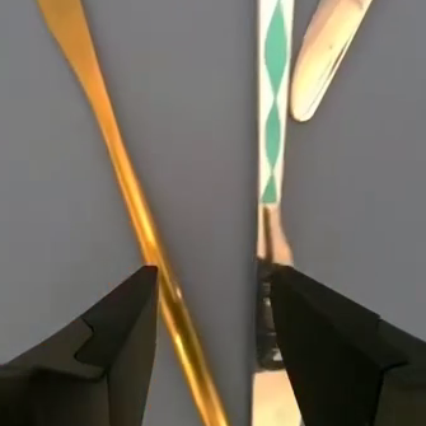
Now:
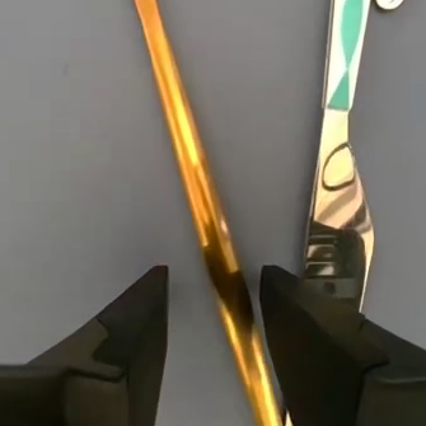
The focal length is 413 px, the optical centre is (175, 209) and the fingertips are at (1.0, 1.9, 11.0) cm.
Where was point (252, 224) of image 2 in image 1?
[204, 296]
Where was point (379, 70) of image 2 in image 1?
[301, 184]
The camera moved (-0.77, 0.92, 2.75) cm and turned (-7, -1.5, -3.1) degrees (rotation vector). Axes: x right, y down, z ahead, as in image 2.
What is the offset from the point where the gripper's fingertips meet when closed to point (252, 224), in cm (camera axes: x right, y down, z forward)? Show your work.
Match in image 1: (204, 296)
Lens distortion: small
With the camera's turn undone = (204, 296) rotated by (7, 1.5, 3.1) degrees = (211, 246)
Shift in x = 211 − 252 = -41 px
Pixels from centre = 211 − 175 = 36 px
Depth = (focal length × move right − pixels from centre × move ahead) ÷ shift = (413 × (-0.77) − 36 × 2.75) ÷ (-41) = (-318.01 − 99) ÷ (-41) = -417.01 ÷ (-41) = 10.2 cm
Right of the camera = (x − centre x) × depth ÷ focal length = (252 − 175) × 10.2 ÷ 413 = 1.9 cm
Down from the camera = (y − centre y) × depth ÷ focal length = (224 − 209) × 10.2 ÷ 413 = 0.4 cm
From the fingertips = (right, down, depth) − fingertips = (1.9, 0.4, 10.2) − (1.0, 1.9, 11.0) = (0.9, -1.5, -0.8) cm
Is that point where the fingertips would close? maybe
